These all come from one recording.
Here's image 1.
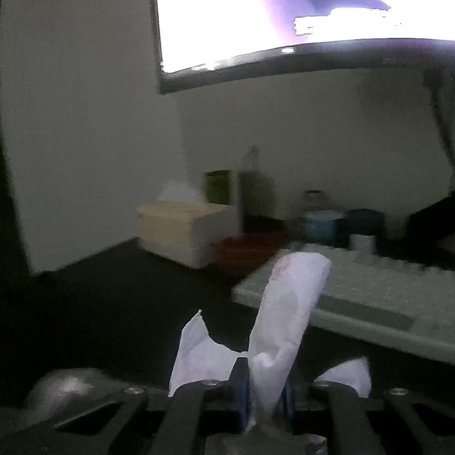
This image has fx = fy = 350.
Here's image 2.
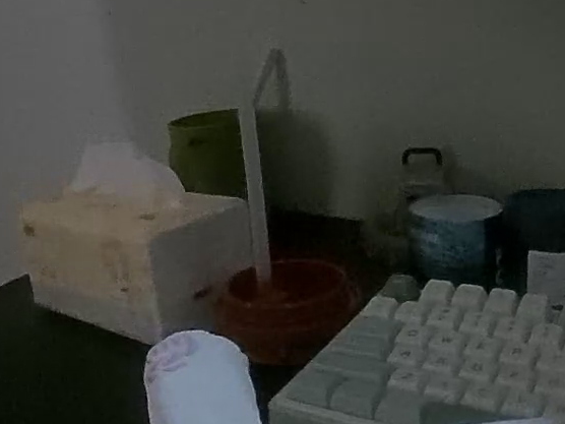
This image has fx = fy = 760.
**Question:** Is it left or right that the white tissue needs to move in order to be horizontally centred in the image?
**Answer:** Right

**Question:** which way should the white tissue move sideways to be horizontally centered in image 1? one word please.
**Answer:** Left

